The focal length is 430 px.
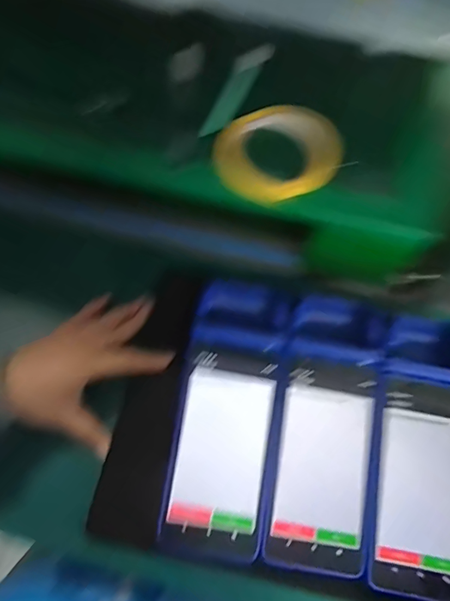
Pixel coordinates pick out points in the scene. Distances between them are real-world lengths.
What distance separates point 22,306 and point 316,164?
377 millimetres

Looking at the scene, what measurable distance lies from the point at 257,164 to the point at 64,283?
0.981 ft

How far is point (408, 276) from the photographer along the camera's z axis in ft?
1.446

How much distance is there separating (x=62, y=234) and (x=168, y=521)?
0.334m

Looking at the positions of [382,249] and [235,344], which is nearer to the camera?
[235,344]

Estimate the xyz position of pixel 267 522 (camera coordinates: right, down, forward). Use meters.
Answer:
(0.033, 0.171, 0.330)

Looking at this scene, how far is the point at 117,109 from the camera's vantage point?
0.458 metres

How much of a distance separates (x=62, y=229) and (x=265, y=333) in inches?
10.99

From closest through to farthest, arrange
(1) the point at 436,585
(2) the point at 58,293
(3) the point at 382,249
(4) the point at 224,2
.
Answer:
1. (1) the point at 436,585
2. (3) the point at 382,249
3. (4) the point at 224,2
4. (2) the point at 58,293

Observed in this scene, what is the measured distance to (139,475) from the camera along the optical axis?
1.179ft

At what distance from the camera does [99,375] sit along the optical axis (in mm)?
374

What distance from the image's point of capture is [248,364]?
363 millimetres

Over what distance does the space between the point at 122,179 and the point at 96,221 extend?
0.061m

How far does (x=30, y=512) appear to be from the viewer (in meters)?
0.362

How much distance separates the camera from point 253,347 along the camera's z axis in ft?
1.202

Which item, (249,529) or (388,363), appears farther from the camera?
(388,363)

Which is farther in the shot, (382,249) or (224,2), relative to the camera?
(224,2)

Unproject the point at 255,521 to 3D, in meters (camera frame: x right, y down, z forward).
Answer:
(0.024, 0.170, 0.330)

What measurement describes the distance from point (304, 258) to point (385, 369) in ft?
0.449

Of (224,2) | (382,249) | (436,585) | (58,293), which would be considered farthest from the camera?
(58,293)

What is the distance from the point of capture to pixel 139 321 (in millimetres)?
417

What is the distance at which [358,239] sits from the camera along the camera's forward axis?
1.391ft

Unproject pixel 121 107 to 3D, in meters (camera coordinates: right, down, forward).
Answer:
(-0.111, -0.208, 0.461)
